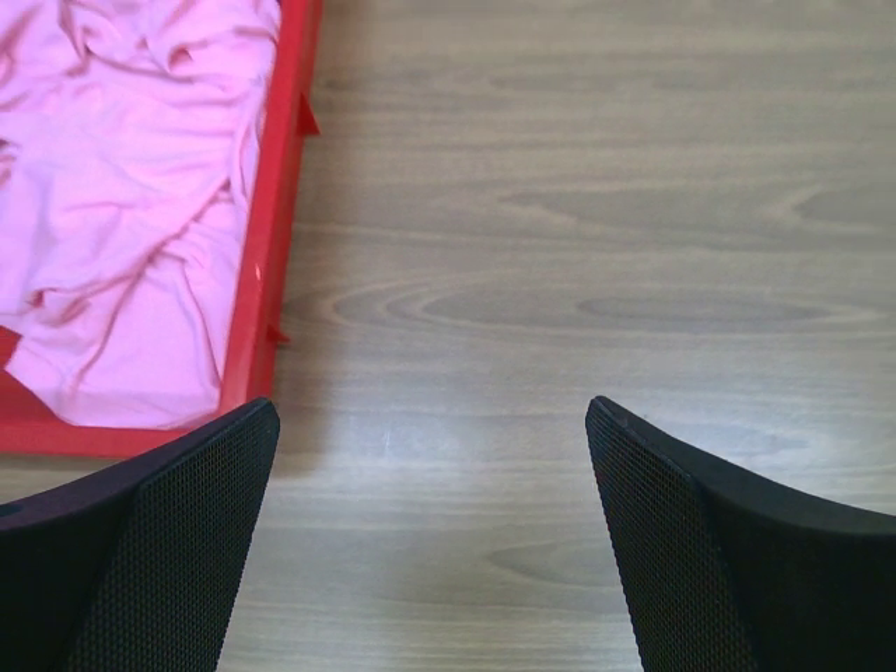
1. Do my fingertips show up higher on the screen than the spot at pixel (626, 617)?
yes
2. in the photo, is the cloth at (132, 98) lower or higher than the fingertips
higher
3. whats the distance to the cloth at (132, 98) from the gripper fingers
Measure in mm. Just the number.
362
